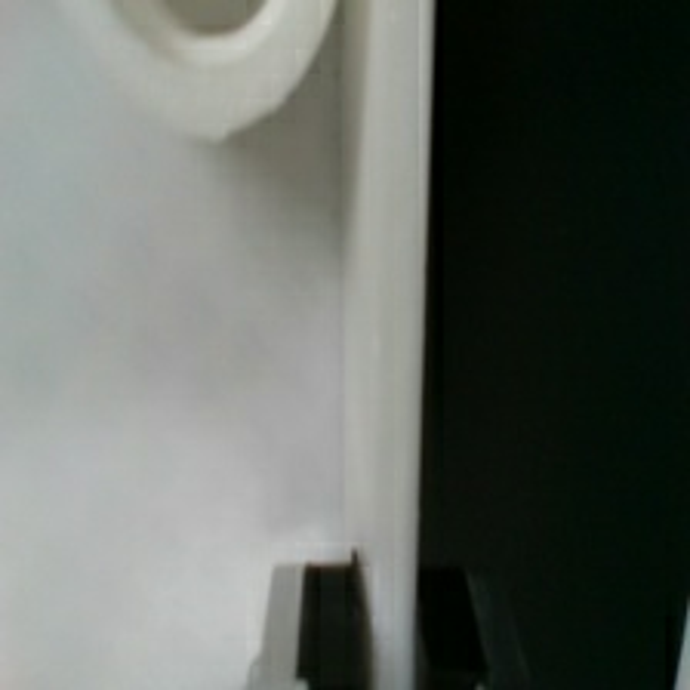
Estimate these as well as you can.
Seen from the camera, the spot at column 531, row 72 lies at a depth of 0.093 metres.
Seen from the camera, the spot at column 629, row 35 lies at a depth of 0.096 metres.
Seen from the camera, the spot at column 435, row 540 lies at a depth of 0.110 metres.
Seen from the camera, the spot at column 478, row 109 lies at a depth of 0.092 metres.
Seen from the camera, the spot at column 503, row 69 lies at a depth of 0.092 metres.
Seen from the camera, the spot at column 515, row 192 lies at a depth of 0.097 metres.
